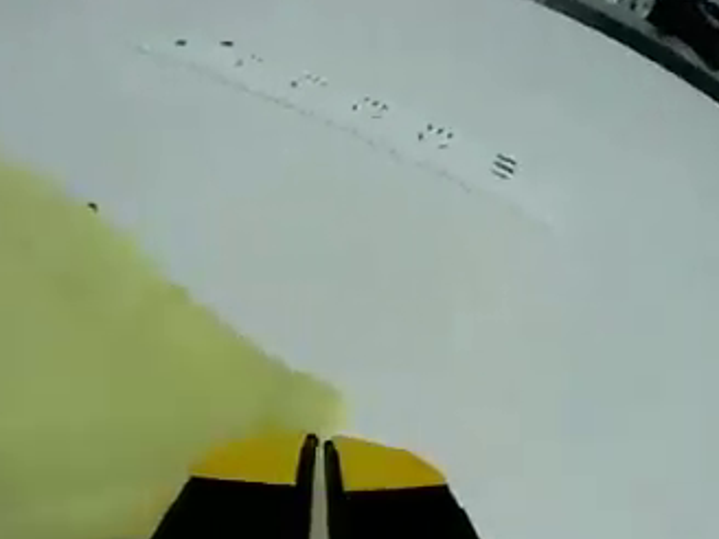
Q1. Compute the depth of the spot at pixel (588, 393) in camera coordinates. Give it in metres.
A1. The camera is 0.160 metres from the spot at pixel (588, 393).

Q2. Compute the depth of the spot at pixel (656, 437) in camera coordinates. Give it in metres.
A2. The camera is 0.152 metres from the spot at pixel (656, 437).

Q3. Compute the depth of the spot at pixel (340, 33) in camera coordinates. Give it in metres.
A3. The camera is 0.336 metres from the spot at pixel (340, 33).

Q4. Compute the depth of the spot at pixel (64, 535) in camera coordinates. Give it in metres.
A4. The camera is 0.087 metres from the spot at pixel (64, 535).

